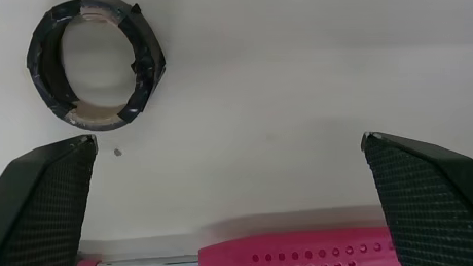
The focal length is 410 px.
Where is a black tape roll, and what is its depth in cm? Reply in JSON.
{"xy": [78, 112], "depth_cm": 14.2}
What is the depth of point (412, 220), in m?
0.082
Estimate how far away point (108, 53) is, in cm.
14.2
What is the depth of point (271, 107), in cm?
14.1
